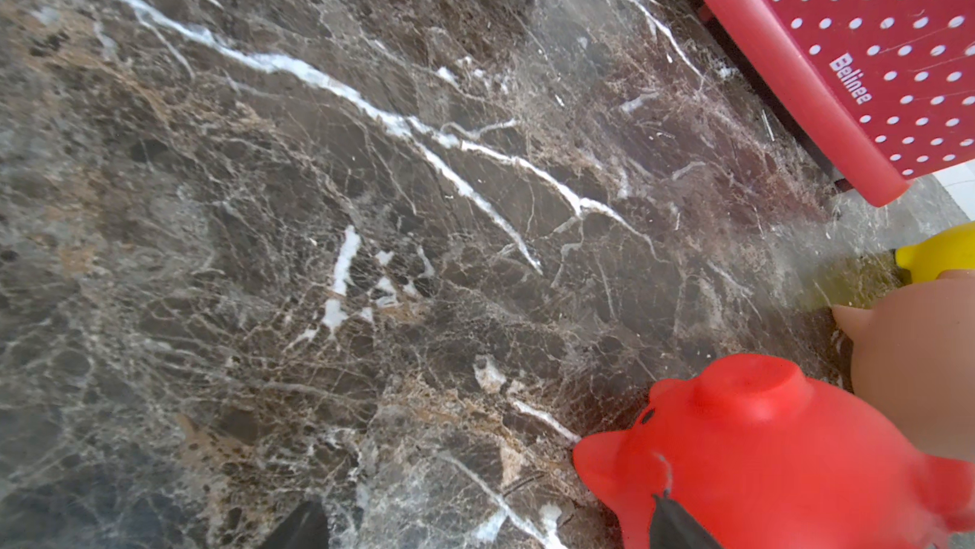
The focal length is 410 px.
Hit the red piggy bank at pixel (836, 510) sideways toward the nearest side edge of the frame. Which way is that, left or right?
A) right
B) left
A)
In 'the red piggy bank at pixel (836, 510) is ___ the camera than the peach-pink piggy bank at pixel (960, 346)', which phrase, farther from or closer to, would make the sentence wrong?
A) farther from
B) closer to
A)
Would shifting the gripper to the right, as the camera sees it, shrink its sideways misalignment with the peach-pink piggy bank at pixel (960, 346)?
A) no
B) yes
B)
